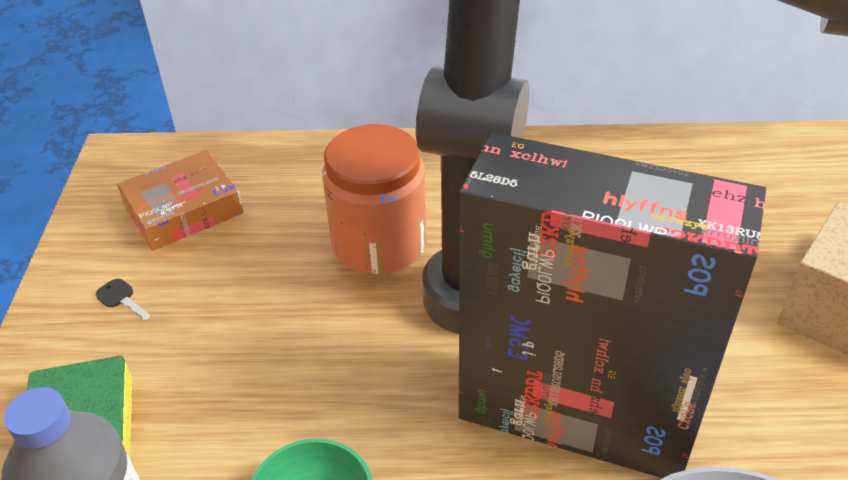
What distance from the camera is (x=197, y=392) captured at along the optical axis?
2.162 feet

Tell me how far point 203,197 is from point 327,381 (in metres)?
0.222

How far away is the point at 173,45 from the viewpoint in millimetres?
1141

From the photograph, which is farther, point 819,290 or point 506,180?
point 819,290

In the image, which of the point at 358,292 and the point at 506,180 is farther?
the point at 358,292

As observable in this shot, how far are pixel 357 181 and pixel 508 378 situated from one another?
19.6 centimetres

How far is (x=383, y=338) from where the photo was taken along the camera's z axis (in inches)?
27.27

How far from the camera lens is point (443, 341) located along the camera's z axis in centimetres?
68.9

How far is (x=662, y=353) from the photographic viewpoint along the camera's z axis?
51.5cm

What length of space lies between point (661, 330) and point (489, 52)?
7.84 inches

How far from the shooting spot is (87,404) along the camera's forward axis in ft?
2.034

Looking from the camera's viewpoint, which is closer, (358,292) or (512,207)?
(512,207)

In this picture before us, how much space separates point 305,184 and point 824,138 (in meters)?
0.511

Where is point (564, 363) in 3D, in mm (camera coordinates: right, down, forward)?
(89, 78, 552)

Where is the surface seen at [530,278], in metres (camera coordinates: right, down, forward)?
(0.062, 0.023, 0.512)

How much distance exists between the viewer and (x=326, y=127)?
4.040 feet

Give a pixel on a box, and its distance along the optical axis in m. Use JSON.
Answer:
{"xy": [598, 298], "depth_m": 0.503}

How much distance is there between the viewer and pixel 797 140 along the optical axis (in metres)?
0.863
